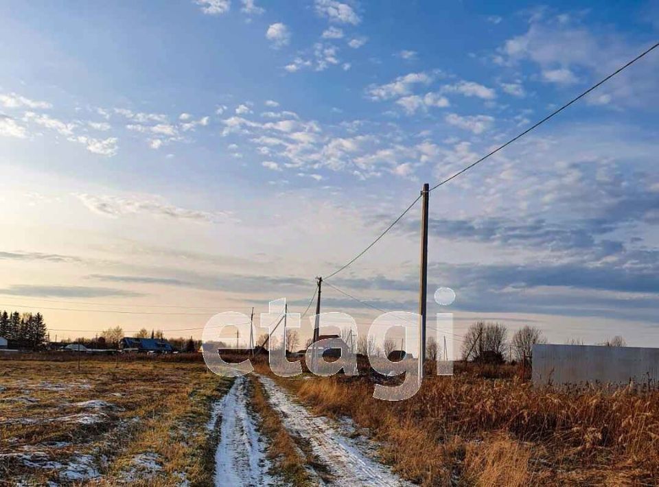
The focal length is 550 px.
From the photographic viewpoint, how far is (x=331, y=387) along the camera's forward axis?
66.2ft

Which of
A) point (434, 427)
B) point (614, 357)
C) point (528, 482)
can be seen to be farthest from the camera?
point (614, 357)

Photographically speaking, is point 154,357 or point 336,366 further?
point 154,357

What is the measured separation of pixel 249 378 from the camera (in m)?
37.2

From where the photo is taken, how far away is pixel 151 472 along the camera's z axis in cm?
834

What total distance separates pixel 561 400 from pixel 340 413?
6.56 m

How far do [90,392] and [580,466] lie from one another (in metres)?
18.4

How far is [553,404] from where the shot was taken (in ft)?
36.1

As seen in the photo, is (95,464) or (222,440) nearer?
(95,464)

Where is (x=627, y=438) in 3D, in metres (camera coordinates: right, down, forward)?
(4.99, 3.27, 9.23)

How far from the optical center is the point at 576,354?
79.4 ft

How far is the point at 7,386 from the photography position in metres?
23.2

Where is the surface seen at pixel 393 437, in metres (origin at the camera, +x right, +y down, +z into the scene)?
(1.29, 3.92, 11.07)

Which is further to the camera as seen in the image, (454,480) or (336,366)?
(336,366)

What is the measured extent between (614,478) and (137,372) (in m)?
37.4

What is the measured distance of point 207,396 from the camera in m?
21.9

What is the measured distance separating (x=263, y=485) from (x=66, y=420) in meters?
6.16

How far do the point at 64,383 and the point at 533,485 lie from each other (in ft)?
79.0

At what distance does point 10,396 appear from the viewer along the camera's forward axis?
18453mm

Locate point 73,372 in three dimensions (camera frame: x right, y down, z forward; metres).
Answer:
(-17.11, 8.66, 36.81)

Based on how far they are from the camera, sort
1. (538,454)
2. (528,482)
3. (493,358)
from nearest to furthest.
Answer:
(528,482) < (538,454) < (493,358)

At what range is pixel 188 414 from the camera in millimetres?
15422

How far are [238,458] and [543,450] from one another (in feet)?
18.0
